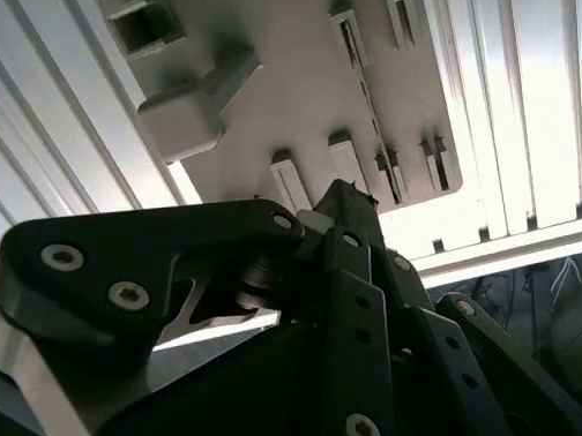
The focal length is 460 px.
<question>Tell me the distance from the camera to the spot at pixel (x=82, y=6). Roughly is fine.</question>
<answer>33 cm from the camera.</answer>
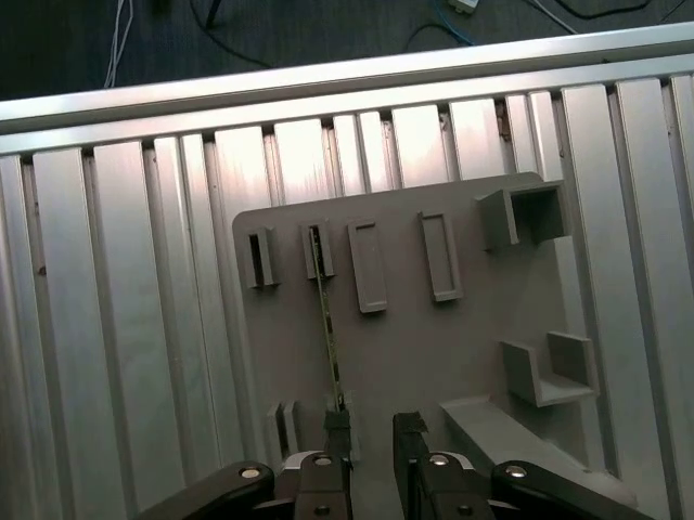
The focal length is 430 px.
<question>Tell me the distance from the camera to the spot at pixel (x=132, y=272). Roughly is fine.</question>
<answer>28 cm from the camera.</answer>
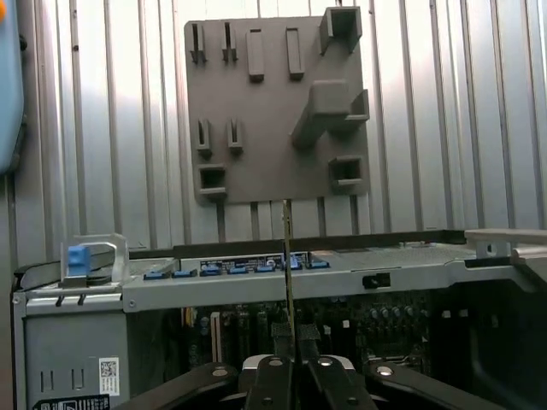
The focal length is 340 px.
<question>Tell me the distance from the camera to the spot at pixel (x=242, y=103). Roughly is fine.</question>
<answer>39 cm from the camera.</answer>
